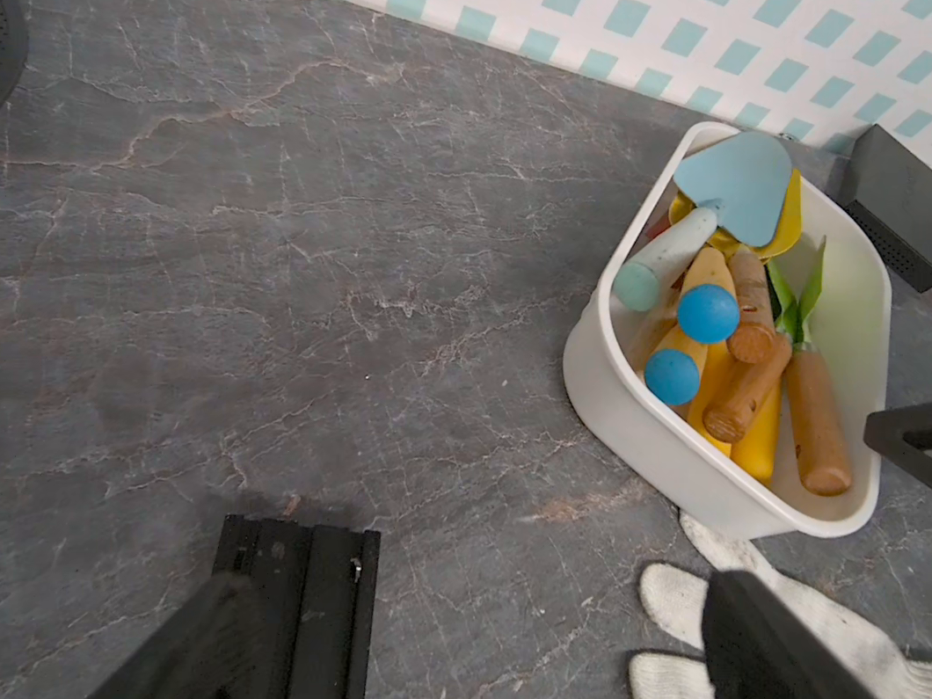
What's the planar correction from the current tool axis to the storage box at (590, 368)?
Right by 5.8 cm, down by 8.0 cm.
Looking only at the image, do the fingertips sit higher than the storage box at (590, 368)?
No.
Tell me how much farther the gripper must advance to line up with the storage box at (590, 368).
17.6 cm.
